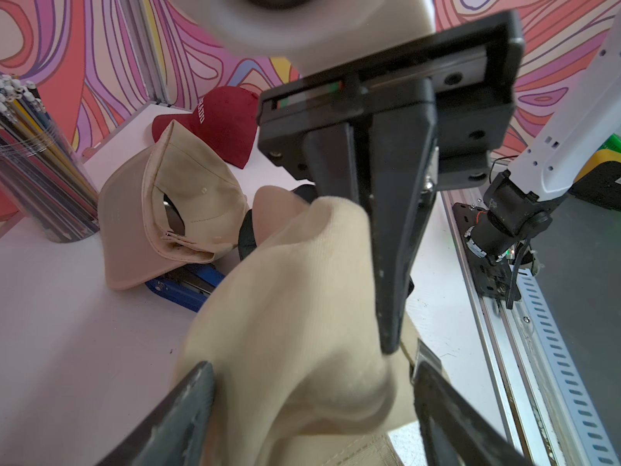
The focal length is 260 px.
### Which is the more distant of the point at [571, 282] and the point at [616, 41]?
the point at [571, 282]

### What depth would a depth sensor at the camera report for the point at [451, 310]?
about 39.4 cm

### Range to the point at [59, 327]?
about 31.5 cm

